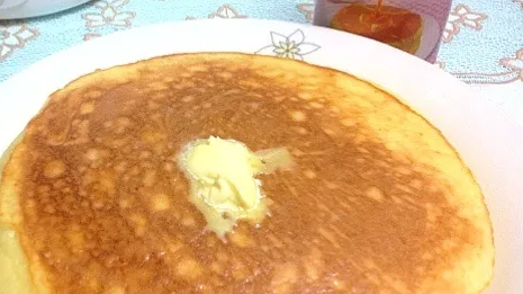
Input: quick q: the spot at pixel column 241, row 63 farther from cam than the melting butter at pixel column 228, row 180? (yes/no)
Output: Yes.
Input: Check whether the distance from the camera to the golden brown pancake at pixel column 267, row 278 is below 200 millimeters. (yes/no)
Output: No.
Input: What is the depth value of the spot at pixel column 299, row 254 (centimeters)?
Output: 33.2 centimeters.
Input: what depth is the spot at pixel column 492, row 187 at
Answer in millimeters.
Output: 371 millimeters.
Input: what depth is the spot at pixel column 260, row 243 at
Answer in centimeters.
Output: 33.6 centimeters.
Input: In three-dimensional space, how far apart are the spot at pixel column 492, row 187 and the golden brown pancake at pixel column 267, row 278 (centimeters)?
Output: 11.0 centimeters.
